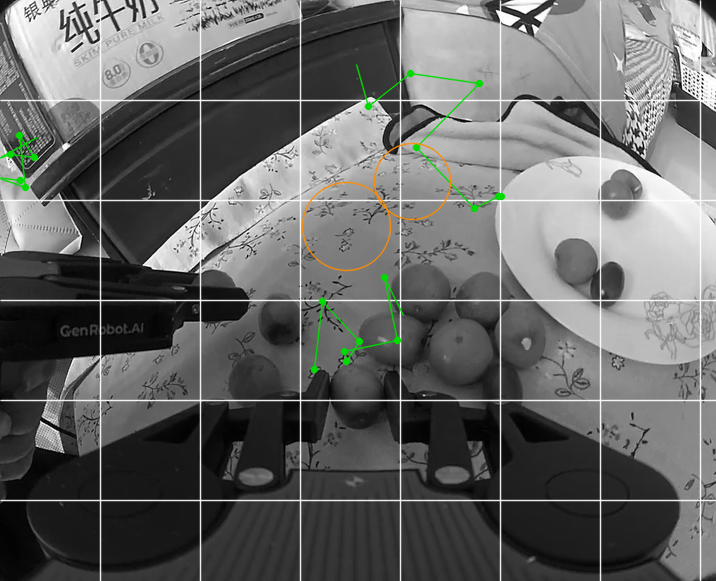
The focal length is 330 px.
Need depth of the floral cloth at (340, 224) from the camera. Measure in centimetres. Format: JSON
{"value_cm": 27.3}

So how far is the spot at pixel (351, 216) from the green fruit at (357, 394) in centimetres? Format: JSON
{"value_cm": 18.0}

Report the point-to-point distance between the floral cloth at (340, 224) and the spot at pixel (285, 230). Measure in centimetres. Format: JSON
{"value_cm": 5.5}

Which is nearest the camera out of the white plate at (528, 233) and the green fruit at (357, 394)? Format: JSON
{"value": "green fruit"}

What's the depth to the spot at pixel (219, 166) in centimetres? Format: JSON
{"value_cm": 31.8}

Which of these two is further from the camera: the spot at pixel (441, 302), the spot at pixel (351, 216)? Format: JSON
{"value": "spot at pixel (351, 216)"}

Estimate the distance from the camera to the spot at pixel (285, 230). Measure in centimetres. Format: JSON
{"value_cm": 29.3}

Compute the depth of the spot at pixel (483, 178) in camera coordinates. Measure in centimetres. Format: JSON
{"value_cm": 27.5}

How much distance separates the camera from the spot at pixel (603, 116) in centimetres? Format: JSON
{"value_cm": 24.0}

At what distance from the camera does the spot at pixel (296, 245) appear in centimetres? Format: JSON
{"value_cm": 27.2}

